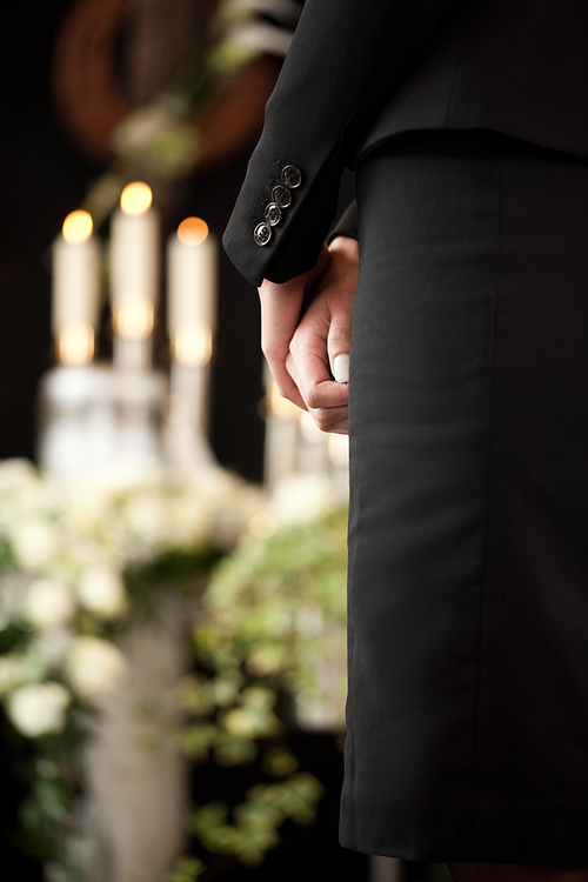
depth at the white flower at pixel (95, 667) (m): 1.24
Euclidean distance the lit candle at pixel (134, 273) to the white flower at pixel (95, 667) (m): 0.66
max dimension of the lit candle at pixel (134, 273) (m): 0.26
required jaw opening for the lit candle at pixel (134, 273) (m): 0.06
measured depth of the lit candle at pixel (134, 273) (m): 1.72
